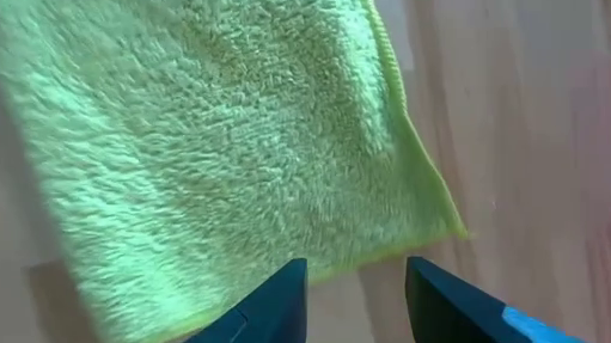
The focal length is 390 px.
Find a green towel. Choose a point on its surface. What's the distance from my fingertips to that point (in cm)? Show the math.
Where the fingertips would meet: pixel (359, 274), depth ≈ 10.9 cm
Green towel: pixel (230, 159), depth ≈ 16.0 cm
Forward = object depth − fingertip depth = 16.0 − 10.9 = 5.1 cm
Right of the fingertips ≈ -4.8 cm
Down from the fingertips ≈ -3.8 cm
Total distance = √(forward² + right² + down²) = √(5.1² + (-4.8)² + (-3.8)²) = 8.0 cm
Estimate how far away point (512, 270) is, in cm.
17.4
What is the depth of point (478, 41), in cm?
16.6
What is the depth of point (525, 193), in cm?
17.2
